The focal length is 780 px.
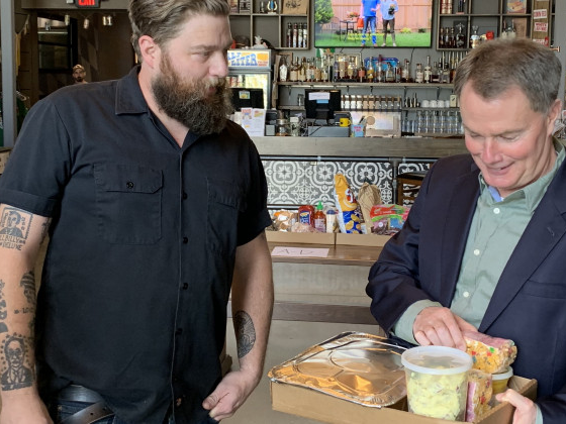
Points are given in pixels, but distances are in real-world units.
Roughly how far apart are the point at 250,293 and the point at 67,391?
54 cm

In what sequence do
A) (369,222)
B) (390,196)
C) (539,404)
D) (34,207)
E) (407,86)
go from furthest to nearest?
(407,86)
(390,196)
(369,222)
(34,207)
(539,404)

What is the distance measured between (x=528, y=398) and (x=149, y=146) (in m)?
0.98

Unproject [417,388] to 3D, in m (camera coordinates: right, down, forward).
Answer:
(0.22, 0.29, 1.26)

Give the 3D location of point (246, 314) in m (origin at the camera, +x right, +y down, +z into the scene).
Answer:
(-0.10, 0.28, 2.10)

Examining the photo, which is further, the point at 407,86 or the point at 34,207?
the point at 407,86

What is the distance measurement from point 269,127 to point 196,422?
5334 millimetres

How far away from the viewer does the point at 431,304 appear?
66.3 inches

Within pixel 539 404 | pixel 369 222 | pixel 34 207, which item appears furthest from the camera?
pixel 369 222

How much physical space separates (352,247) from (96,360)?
6.80 ft

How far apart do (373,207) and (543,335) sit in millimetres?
2316

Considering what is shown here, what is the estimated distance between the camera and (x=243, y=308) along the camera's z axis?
211cm

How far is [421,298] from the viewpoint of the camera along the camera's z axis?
173cm

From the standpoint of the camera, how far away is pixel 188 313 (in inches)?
71.0

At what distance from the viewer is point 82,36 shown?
14.8 metres

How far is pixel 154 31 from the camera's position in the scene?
1.74 metres

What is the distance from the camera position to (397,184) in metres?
6.88

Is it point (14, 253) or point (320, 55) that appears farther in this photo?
point (320, 55)

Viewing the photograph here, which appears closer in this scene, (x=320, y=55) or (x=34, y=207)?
(x=34, y=207)

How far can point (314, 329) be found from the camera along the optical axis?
539cm

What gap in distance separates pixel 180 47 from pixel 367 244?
2.14 meters

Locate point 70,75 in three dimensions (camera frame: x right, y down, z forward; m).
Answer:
(-3.81, -2.46, 14.18)

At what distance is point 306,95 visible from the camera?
763 cm
